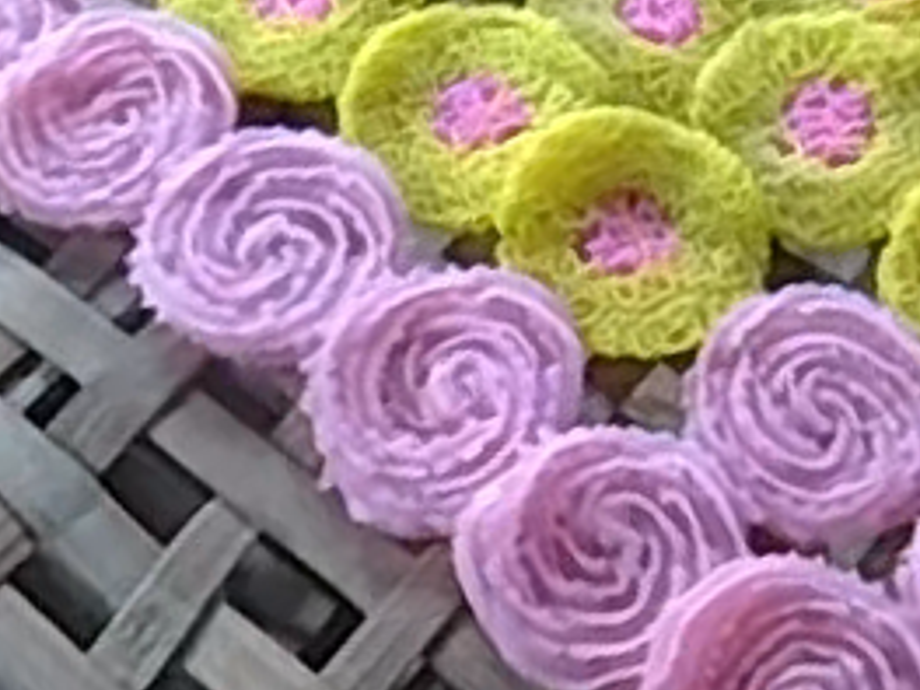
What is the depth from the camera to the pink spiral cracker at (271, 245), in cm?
57.9
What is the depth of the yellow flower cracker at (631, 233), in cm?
58.9
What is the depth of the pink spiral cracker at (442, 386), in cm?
55.7
